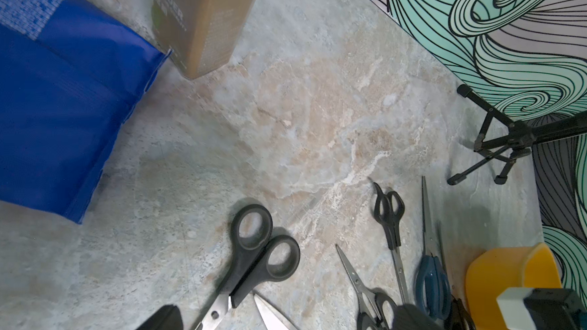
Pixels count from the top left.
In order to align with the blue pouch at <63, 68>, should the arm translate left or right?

left

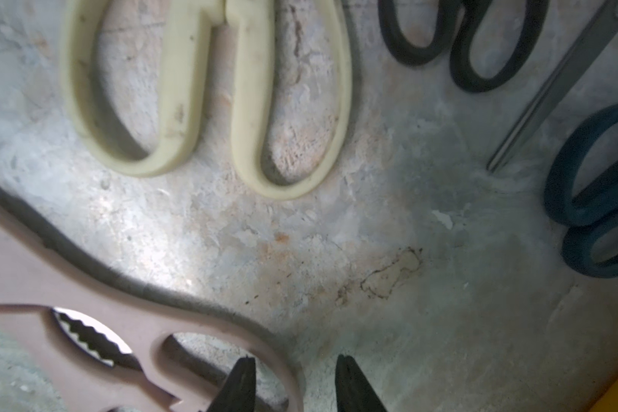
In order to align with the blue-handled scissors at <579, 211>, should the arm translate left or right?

right

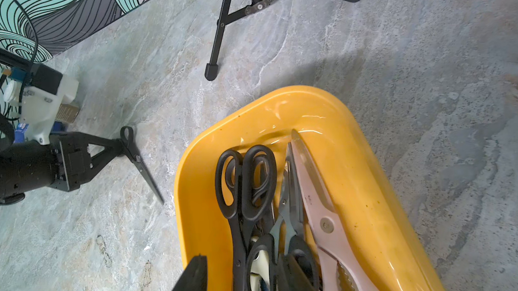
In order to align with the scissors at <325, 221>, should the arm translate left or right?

right

